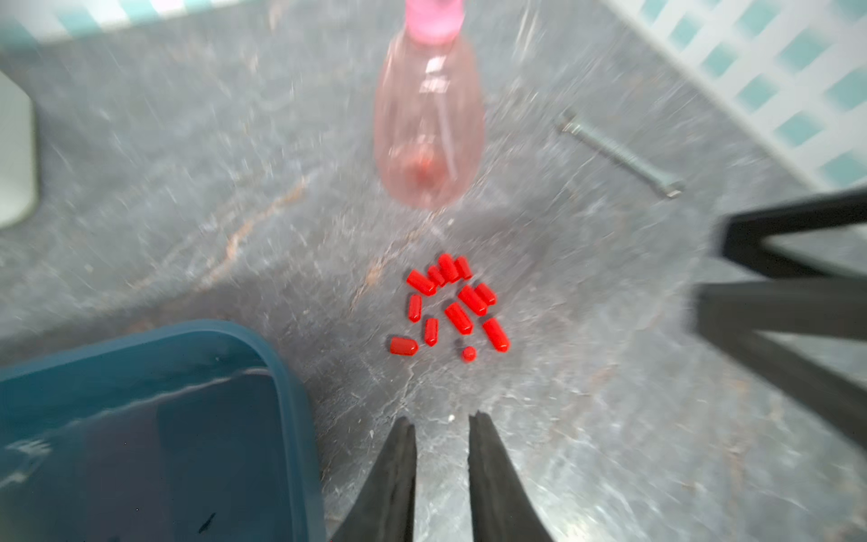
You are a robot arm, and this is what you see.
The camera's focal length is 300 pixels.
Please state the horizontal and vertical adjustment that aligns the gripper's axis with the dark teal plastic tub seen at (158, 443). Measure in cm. 16.6 left; 8.2 down
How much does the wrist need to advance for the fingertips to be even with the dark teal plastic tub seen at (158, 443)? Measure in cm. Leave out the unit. 5.3
